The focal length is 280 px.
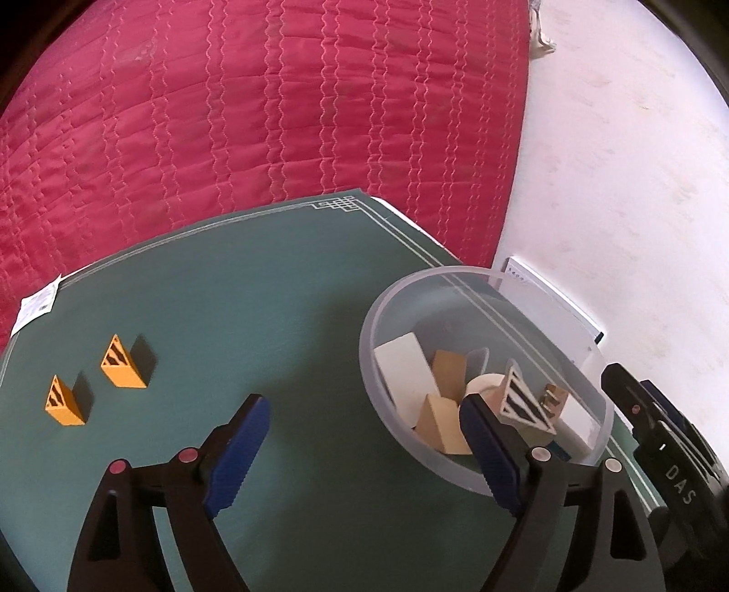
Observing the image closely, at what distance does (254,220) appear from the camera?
41.3 centimetres

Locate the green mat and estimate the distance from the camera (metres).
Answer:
[237,319], 0.253 metres

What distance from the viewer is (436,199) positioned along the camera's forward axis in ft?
2.04

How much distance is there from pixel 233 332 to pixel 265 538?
0.18 metres

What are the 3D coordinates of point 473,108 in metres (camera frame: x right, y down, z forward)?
(0.255, -0.503, 0.493)

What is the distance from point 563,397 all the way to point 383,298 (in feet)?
0.53

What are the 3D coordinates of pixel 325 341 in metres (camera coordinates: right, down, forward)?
(-0.035, 0.019, 0.242)

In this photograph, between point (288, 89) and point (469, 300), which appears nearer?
point (469, 300)

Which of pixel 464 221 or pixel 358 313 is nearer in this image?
pixel 358 313

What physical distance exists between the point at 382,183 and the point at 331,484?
558mm

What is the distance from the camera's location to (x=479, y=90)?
0.46 metres

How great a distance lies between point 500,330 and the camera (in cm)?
26.0

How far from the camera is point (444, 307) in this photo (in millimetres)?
268

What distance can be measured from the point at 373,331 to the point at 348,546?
148 mm

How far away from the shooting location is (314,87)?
0.36m

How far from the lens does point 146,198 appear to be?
0.34 meters

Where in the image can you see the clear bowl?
(456,278)

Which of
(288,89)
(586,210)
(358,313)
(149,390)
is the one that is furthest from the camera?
(586,210)

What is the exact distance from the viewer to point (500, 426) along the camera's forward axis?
0.08 meters
